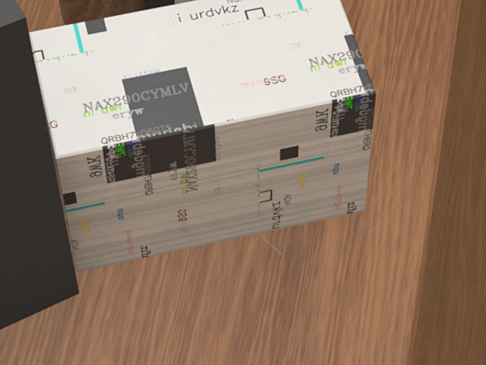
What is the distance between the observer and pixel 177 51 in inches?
22.95

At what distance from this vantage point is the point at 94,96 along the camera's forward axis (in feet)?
1.871

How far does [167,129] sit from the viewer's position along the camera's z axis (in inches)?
22.07

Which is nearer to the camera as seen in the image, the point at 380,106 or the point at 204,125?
the point at 204,125

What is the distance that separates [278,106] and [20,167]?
4.03 inches

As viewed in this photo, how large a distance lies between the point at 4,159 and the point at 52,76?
0.063 metres

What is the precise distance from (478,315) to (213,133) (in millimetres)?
986

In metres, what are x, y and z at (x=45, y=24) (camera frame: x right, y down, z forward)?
(-0.093, -0.074, 0.700)

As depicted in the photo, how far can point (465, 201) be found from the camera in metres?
1.588

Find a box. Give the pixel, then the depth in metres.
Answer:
(203, 123), 0.562 metres

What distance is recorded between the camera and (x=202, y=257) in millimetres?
624

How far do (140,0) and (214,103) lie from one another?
0.128 m

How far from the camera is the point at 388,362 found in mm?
594

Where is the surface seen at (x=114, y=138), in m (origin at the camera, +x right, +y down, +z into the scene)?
(-0.048, -0.017, 0.559)

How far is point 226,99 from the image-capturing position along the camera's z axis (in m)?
0.569

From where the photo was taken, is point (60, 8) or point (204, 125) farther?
point (60, 8)

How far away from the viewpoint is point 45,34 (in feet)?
1.932

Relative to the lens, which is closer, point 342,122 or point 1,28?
point 1,28
